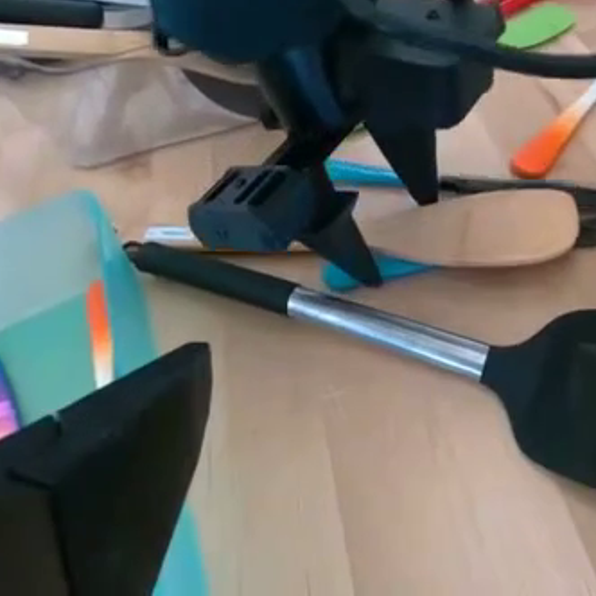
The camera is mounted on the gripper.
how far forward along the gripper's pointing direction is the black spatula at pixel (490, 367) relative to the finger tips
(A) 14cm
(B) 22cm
A
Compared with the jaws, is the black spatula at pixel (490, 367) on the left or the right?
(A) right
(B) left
A
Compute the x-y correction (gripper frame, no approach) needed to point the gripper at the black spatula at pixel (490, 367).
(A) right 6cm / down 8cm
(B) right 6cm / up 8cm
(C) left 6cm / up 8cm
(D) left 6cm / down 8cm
A
